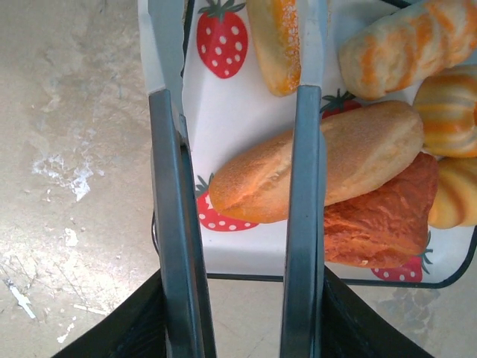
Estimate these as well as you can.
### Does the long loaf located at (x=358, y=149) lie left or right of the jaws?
Right.

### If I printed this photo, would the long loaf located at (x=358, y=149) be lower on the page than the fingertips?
No.

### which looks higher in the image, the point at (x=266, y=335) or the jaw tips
The jaw tips.

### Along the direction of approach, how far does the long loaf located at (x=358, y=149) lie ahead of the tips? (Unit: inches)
5.4 in.

